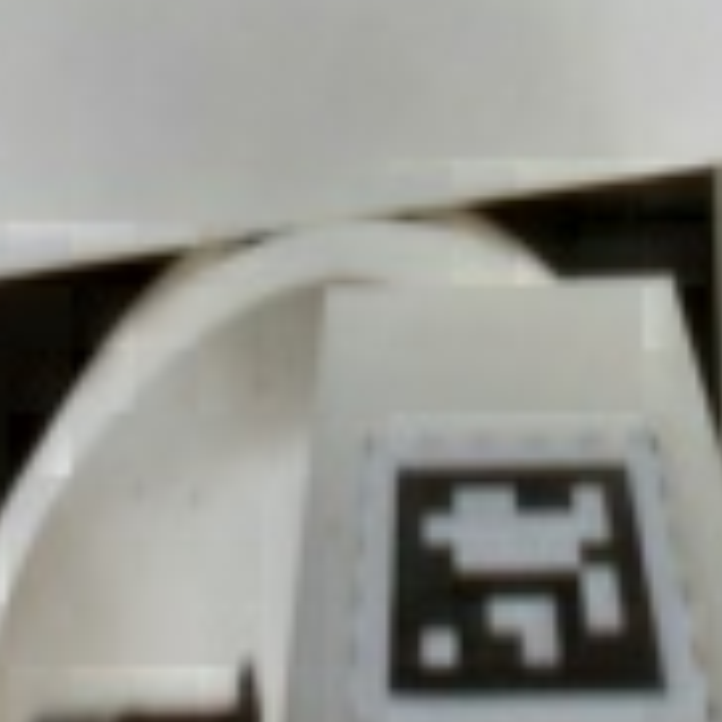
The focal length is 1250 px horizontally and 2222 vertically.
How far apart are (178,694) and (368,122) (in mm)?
51

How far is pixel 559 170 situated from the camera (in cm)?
13.2

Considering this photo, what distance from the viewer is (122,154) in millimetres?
131

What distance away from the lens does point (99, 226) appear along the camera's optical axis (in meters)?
0.132

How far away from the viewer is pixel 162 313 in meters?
0.134

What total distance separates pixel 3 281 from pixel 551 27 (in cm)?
7.3

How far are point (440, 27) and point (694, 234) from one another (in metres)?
0.049

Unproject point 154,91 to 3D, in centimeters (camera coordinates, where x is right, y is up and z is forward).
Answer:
(-2.1, 1.6, 13.0)

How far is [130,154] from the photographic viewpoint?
131 mm

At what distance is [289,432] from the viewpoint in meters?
0.155

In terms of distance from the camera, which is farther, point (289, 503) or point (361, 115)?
point (289, 503)

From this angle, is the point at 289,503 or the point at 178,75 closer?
the point at 178,75

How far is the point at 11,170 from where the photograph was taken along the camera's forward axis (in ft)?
0.429

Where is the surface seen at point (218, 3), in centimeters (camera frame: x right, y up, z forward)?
(-1.5, 2.1, 13.0)

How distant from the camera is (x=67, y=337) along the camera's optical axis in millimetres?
162

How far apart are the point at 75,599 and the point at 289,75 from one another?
48mm

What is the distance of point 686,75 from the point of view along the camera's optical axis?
132 millimetres

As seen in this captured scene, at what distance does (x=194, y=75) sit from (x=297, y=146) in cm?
1.1

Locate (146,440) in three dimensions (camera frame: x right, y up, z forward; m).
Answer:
(-0.025, -0.005, 0.153)

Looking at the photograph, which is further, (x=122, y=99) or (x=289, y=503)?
(x=289, y=503)
